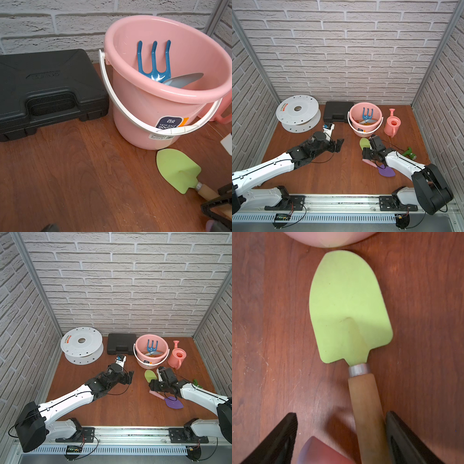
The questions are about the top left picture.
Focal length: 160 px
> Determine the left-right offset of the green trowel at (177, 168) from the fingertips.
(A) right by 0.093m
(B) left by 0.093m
A
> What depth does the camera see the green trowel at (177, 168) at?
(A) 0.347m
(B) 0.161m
A
